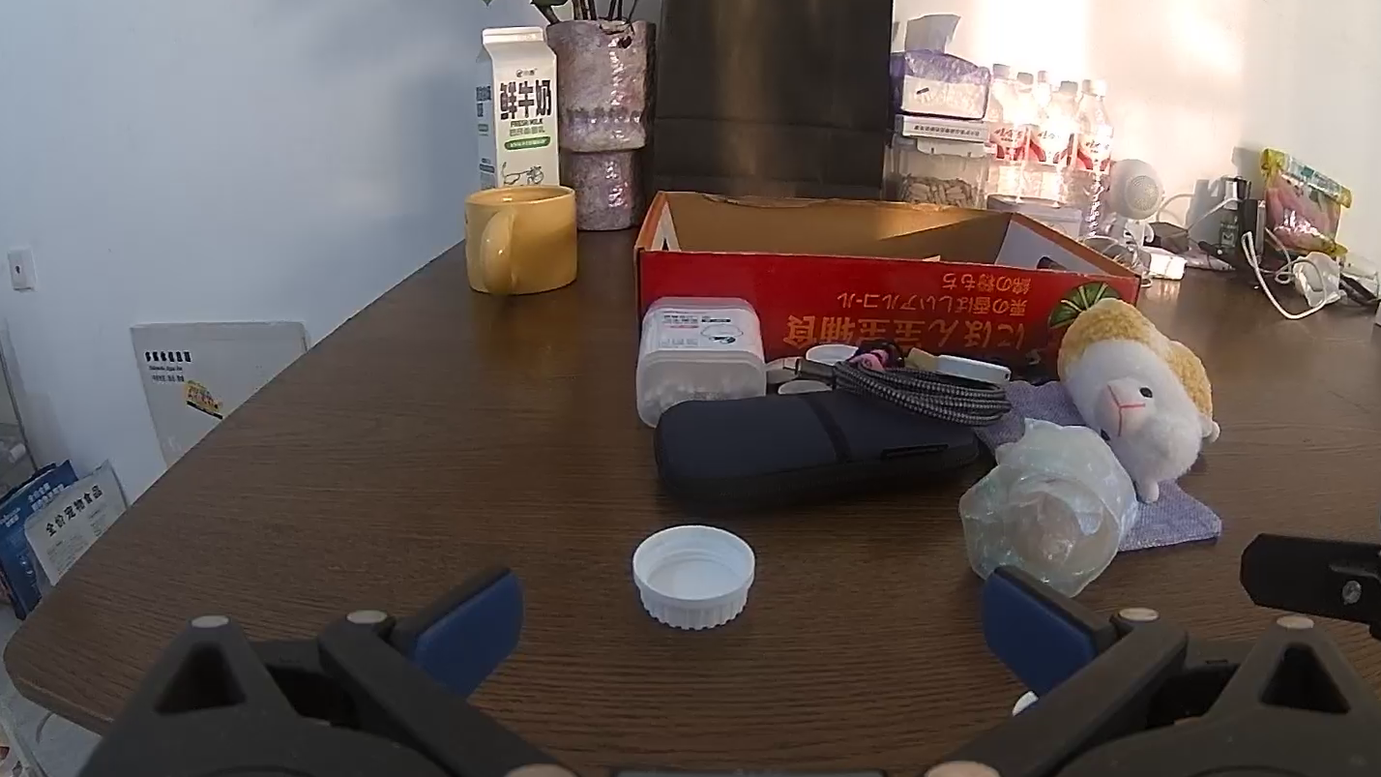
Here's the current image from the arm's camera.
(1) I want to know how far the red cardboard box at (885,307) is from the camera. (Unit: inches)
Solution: ~17 in
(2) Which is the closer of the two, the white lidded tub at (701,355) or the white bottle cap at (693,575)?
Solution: the white bottle cap
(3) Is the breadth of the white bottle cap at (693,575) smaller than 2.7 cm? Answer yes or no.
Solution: no
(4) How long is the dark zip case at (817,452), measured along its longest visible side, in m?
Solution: ~0.14 m
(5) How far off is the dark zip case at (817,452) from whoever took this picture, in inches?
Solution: ~11 in
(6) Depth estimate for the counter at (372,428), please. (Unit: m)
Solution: ~0.34 m
